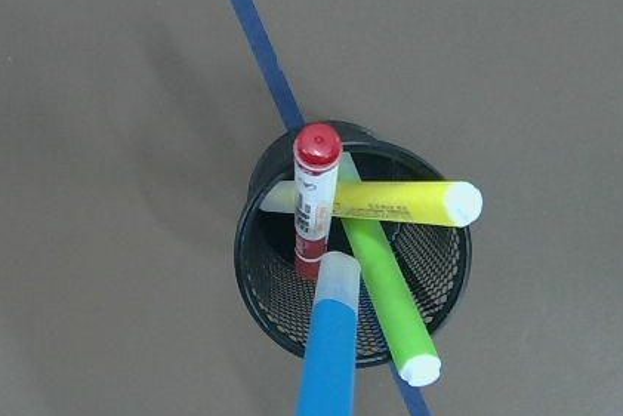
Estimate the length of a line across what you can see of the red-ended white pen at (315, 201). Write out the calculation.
Actual span ≈ 1.4 cm
Edge pixels: (296, 201), (333, 201)
Span in the image = 333 - 296 = 37 px
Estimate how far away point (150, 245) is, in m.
0.36
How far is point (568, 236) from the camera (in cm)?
35.9
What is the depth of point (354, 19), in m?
0.34
